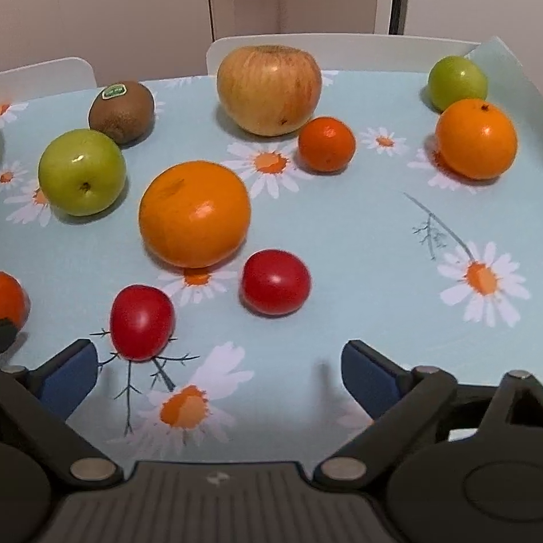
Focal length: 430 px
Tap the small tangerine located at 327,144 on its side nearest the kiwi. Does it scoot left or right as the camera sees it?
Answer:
Right.
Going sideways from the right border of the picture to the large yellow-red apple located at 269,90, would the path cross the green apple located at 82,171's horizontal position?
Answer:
No.
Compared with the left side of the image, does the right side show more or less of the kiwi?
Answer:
Less.
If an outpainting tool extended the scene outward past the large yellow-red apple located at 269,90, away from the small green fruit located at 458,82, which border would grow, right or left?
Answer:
Left.
